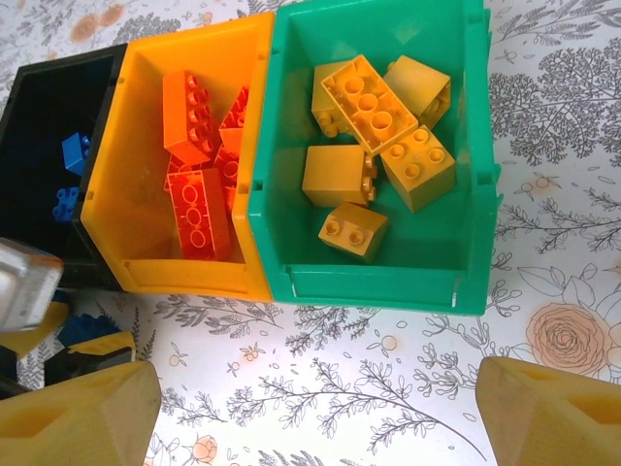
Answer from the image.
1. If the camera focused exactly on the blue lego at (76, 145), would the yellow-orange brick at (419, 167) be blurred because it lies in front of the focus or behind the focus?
In front of the focus.
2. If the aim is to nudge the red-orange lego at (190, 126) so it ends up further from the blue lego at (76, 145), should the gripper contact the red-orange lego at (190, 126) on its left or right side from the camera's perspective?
Left.
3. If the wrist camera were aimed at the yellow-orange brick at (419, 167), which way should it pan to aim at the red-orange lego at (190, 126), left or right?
Left.
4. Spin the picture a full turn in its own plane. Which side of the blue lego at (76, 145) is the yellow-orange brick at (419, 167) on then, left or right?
Right.
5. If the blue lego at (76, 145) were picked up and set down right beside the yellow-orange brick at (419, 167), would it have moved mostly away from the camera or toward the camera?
Toward the camera.
